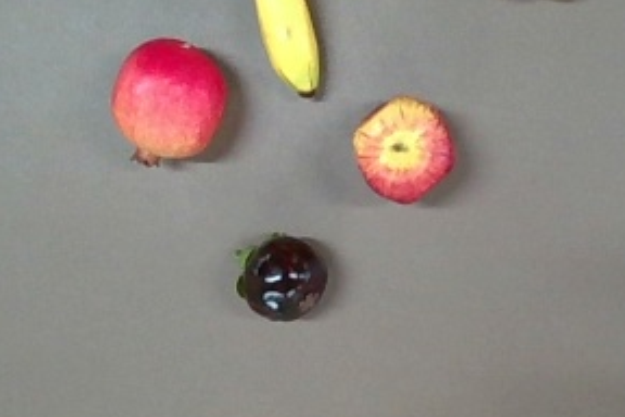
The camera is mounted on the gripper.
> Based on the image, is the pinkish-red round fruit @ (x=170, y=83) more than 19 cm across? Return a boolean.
false
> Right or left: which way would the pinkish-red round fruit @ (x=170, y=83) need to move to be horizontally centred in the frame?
right
